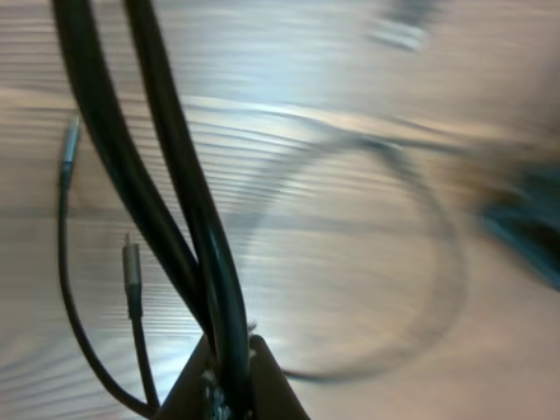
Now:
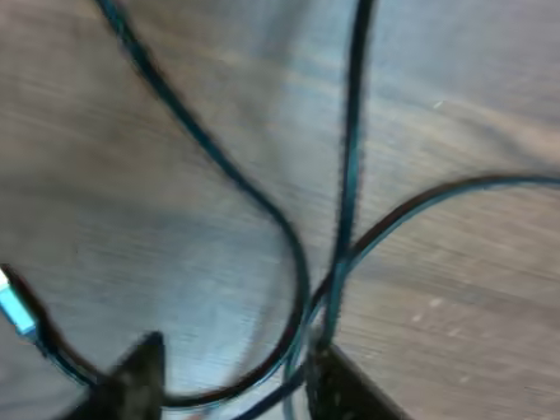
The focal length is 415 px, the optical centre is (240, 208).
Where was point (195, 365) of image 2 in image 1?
[173, 311]
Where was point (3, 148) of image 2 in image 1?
[26, 192]
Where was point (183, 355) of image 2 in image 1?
[164, 306]
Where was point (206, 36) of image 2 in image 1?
[135, 103]
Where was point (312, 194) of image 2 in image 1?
[220, 183]
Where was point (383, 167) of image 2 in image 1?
[260, 158]
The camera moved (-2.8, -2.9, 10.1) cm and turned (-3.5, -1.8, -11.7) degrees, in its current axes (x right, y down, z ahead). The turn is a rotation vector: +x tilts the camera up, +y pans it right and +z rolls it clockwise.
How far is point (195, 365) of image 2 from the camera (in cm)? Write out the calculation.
Match in image 1: (173, 311)
Lens distortion: small
Corrected for the turn = (173, 311) rotated by (3.5, 1.8, 11.7) degrees = (170, 270)
Parallax in y = 270 - 365 = -95 px
Pixels from centre = 270 - 208 = 62 px
Depth = (focal length × move down - pixels from centre × move ahead) / parallax = (415 × (-2.9) - 62 × 10.1) / (-95) = (-1203.5 - 626.2) / (-95) = -1829.7 / (-95) = 19.3 cm
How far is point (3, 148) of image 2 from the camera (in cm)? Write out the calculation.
Match in image 1: (26, 192)
Lens distortion: small
Corrected for the turn = (26, 192) rotated by (3.5, 1.8, 11.7) degrees = (51, 126)
Parallax in x = 51 - 3 = 48 px
Pixels from centre = 51 - 240 = -189 px
Depth = (focal length × move right - pixels from centre × move ahead) / parallax = (415 × (-2.8) - (-189) × 10.1) / 48 = (-1162 - (-1908.9)) / 48 = 746.9 / 48 = 15.6 cm
